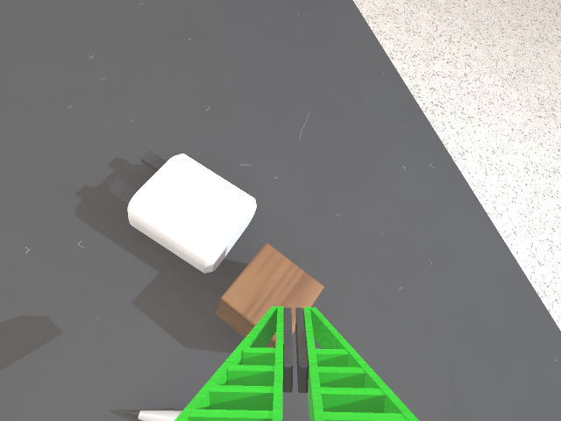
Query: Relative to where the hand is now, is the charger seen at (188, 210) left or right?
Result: left
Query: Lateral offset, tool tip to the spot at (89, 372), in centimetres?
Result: left 8.3 cm
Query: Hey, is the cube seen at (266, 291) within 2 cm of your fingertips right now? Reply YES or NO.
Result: NO
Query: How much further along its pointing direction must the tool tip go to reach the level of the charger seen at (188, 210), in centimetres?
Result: approx. 6.3 cm
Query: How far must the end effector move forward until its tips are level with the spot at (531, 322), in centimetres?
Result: approx. 9.1 cm
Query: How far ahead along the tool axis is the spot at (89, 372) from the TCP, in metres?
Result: approx. 0.032 m
